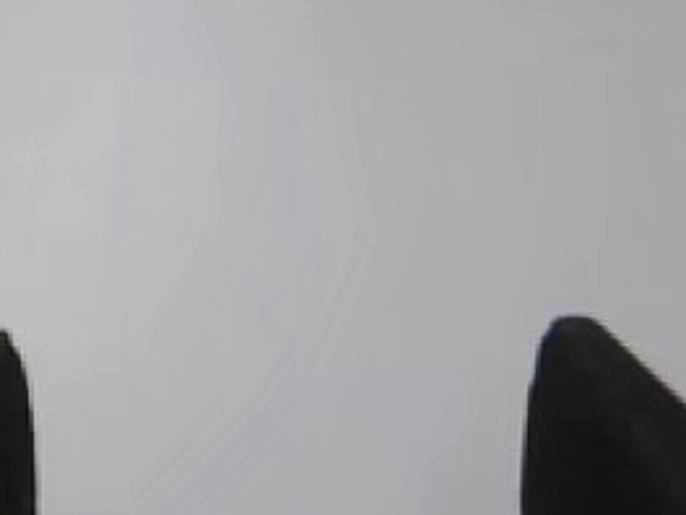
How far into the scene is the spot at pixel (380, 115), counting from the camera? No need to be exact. 35 centimeters
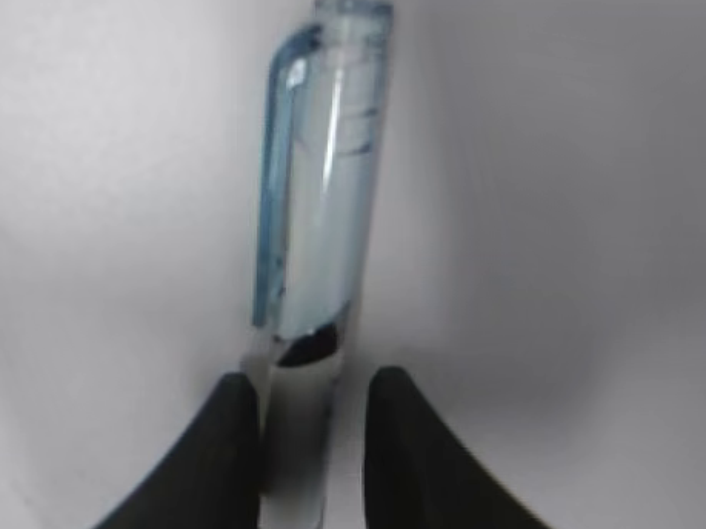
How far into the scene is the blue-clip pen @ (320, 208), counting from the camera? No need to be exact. 10 centimeters
